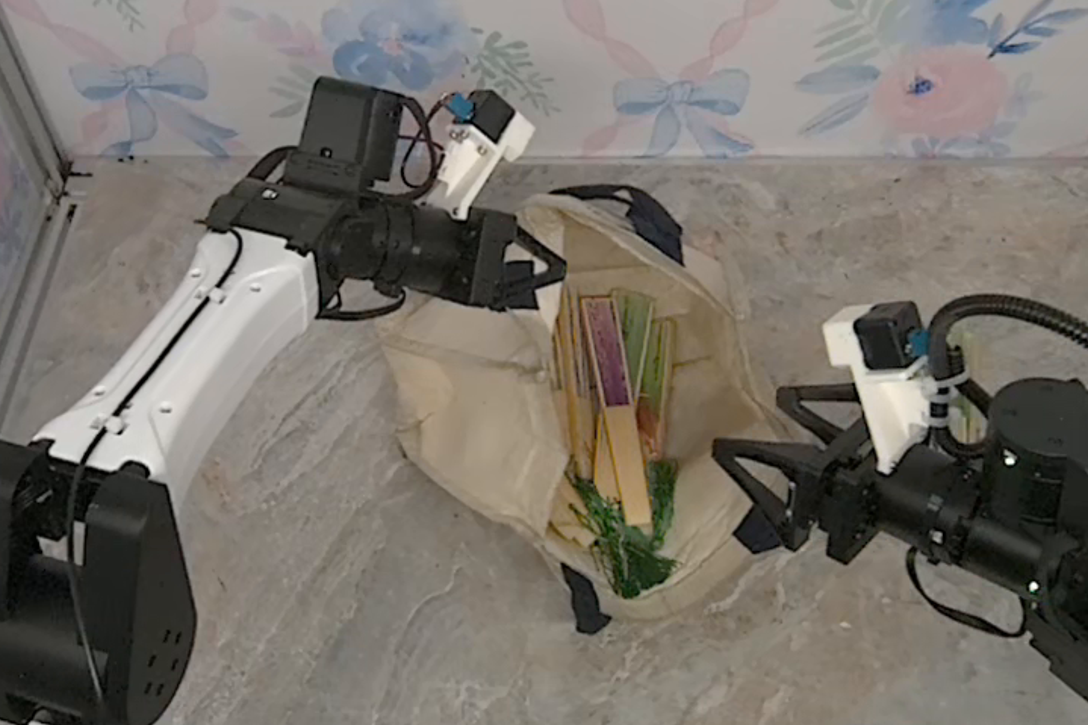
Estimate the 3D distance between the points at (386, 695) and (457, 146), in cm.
43.0
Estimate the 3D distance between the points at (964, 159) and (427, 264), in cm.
77.2
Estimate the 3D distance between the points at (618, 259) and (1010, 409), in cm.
32.7
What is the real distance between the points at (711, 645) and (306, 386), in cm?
43.2
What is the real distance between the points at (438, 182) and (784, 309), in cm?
47.5
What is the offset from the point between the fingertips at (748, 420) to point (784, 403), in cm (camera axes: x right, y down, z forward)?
2.9, -0.8, 2.3
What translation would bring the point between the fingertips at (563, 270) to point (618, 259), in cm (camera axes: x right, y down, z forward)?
4.0, -0.8, -0.3
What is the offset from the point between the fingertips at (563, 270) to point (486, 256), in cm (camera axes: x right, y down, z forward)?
-5.4, -0.8, -8.7
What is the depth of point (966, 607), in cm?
92.4
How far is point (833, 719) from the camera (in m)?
0.867
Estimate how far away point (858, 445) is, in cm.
65.4
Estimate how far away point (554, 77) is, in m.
1.195
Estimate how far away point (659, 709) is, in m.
0.872
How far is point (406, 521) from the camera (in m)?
0.974
